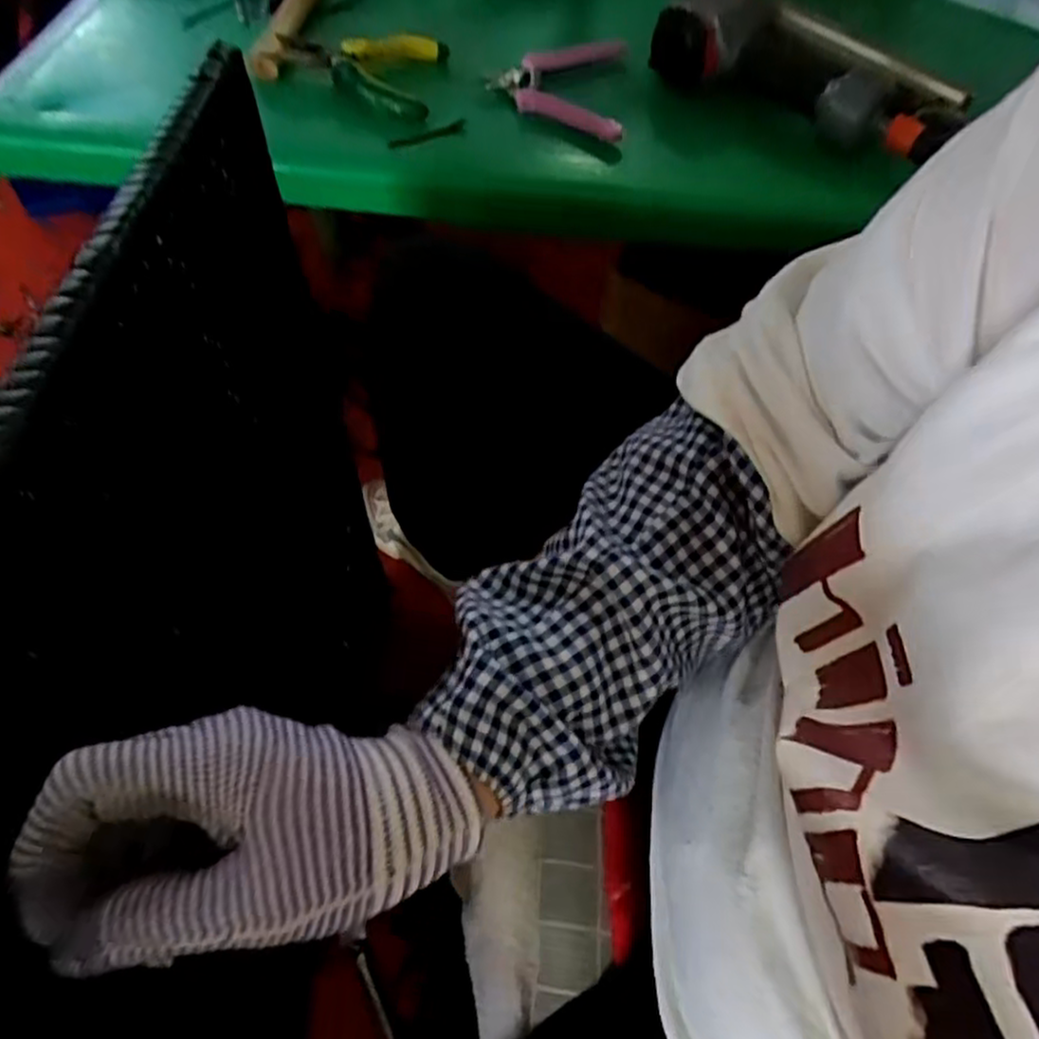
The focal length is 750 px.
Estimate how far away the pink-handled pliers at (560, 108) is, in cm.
63.6
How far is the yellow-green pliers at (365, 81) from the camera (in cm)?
62.8
